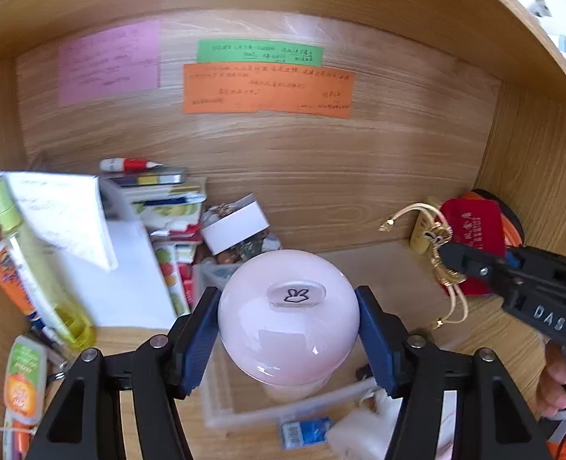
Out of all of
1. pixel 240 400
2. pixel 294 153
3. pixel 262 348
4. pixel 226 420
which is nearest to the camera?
pixel 262 348

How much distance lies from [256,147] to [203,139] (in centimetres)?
6.8

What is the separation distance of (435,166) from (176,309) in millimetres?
449

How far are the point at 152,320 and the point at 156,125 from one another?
230 millimetres

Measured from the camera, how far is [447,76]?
0.925ft

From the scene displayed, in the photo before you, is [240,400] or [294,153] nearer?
[240,400]

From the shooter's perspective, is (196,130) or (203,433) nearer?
(203,433)

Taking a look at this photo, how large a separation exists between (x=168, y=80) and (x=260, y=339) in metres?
0.285

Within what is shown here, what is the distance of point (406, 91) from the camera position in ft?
0.964

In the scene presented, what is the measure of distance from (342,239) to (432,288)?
17.2 cm

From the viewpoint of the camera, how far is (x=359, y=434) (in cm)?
13.6

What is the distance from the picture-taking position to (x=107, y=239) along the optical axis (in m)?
0.139

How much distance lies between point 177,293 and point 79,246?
134 millimetres

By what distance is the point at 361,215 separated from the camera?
399 mm

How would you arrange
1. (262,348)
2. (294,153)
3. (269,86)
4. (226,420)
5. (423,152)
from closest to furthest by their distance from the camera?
(262,348)
(226,420)
(269,86)
(294,153)
(423,152)

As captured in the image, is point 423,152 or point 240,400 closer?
point 240,400

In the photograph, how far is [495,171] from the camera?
351mm

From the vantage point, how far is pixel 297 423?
0.185 metres

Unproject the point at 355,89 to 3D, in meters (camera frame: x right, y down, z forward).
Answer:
(0.092, -0.181, 0.283)

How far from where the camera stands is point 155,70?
22.2 centimetres

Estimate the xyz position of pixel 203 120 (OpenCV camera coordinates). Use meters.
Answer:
(-0.094, -0.129, 0.273)

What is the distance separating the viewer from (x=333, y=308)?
0.299 ft

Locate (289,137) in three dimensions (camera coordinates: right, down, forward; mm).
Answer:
(8, -117, 308)
